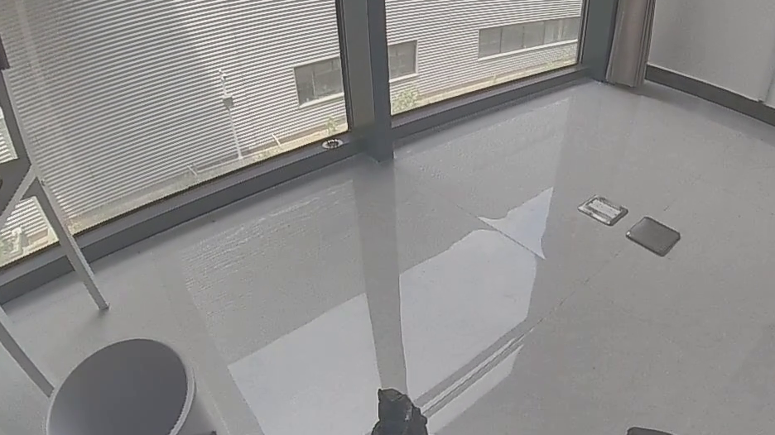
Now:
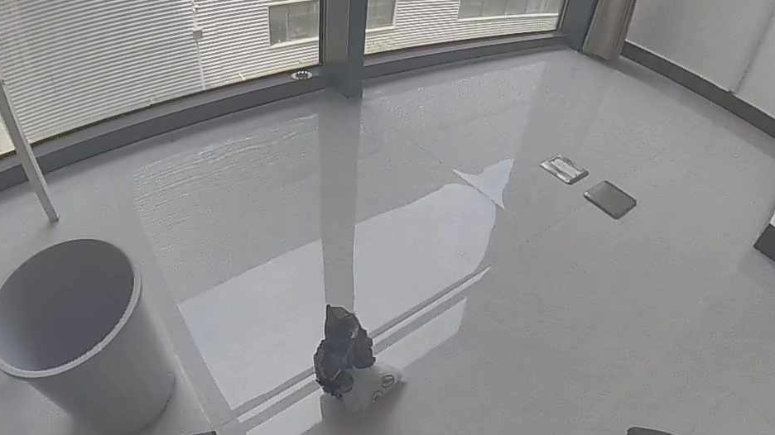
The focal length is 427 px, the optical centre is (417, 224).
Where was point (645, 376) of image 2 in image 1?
[706, 421]
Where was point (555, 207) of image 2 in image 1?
[598, 252]
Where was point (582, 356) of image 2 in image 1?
[640, 408]
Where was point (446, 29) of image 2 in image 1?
[468, 70]
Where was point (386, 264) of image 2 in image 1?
[433, 332]
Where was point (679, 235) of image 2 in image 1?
[727, 264]
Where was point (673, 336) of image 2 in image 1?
[732, 373]
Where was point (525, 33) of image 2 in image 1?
[547, 71]
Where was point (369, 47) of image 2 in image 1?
[395, 102]
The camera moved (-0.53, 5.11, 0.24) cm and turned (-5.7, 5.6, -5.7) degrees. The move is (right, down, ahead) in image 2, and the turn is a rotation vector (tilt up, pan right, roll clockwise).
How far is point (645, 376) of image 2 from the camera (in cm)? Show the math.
Match in image 1: (706, 421)
Lens distortion: too large to triangulate
Depth by eye: about 73.3 cm
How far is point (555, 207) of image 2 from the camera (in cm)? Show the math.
Match in image 1: (598, 252)
Lens distortion: too large to triangulate
Depth by eye: about 109.3 cm
